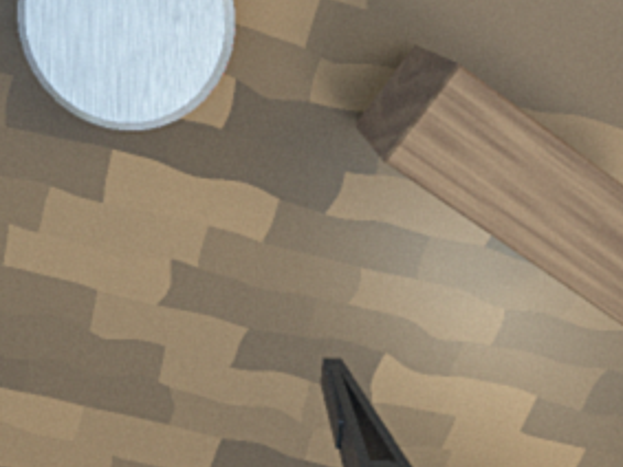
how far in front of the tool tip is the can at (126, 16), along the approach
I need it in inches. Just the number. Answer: 7.1
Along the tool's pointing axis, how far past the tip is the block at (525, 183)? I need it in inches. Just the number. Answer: 5.9
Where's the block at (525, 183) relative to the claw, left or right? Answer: right
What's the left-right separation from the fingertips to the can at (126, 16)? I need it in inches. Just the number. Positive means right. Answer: -0.9
